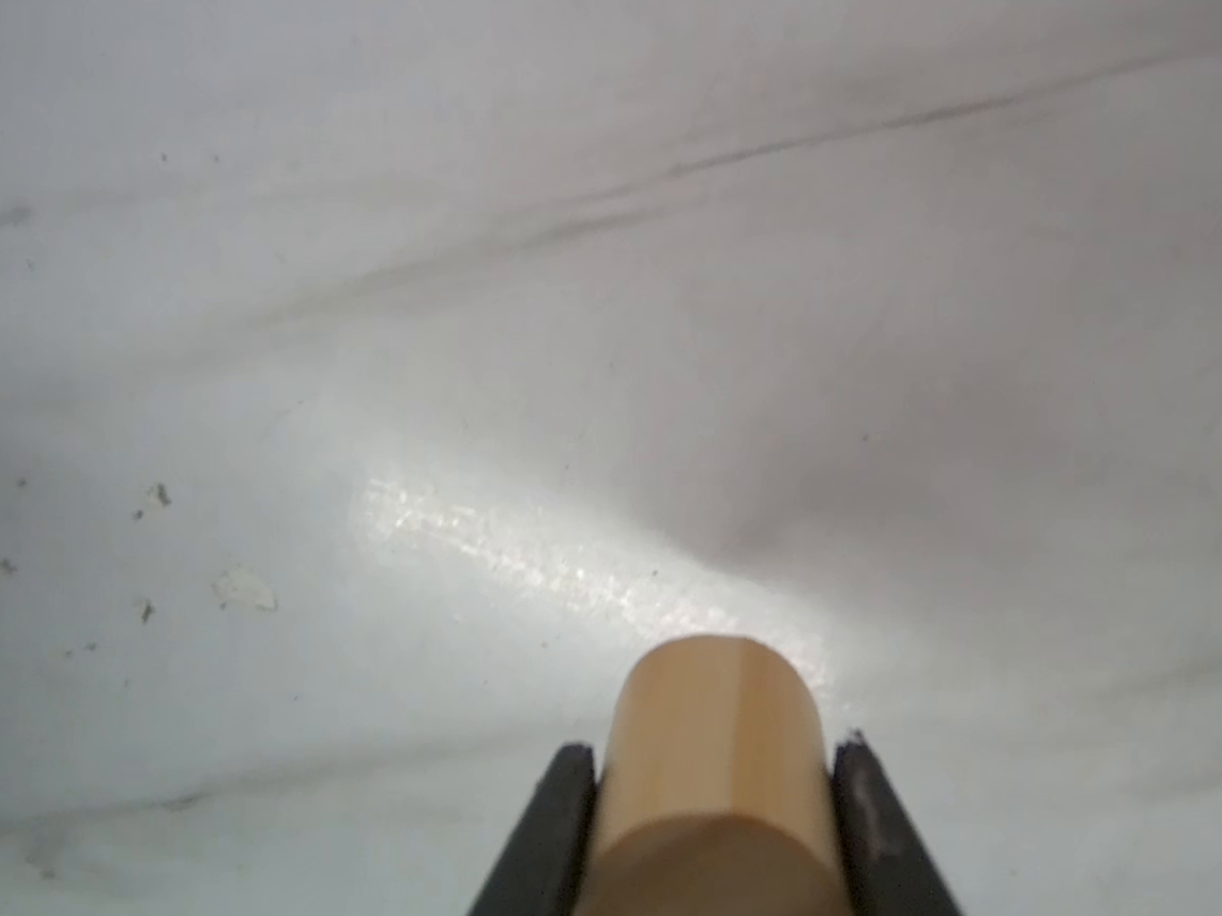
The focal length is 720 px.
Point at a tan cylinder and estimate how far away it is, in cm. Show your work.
Position in the image: (714, 914)
Opposite edges: (597, 809), (839, 859)
Span in pixels = sqrt((839 - 597)^2 + (859 - 809)^2) = 247 px
Actual span ≈ 2.7 cm
Depth = focal length * actual span / span in pixels = 720 * 2.7 / 247 = 7.9 cm
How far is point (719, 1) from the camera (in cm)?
12.1
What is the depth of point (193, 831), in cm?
15.8
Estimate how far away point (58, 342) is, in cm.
13.9
